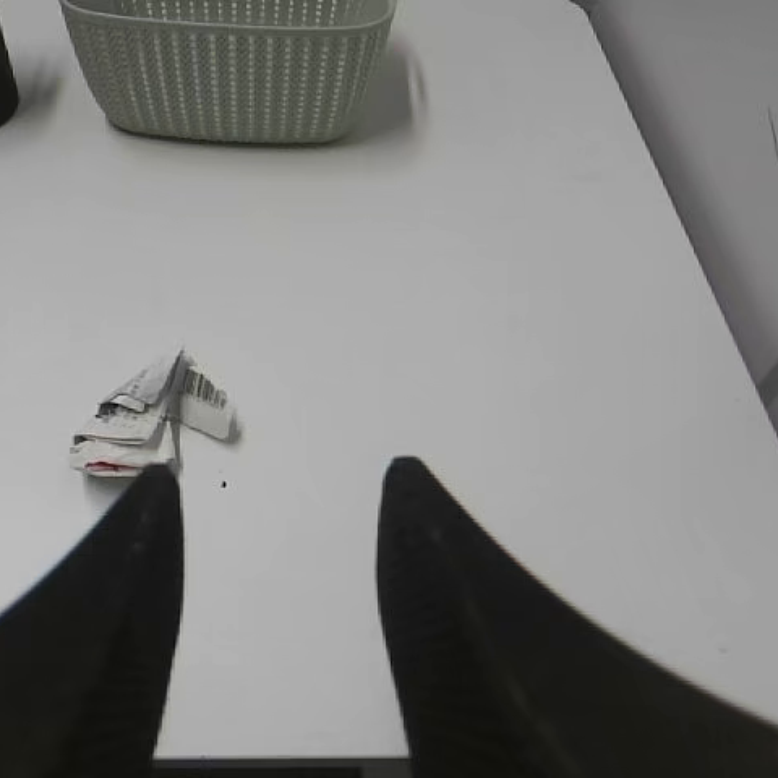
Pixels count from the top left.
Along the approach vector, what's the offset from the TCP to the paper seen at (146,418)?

8.8 in

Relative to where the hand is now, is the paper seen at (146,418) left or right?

left

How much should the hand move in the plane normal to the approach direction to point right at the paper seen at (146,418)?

left 2.4 in, down 4.0 in

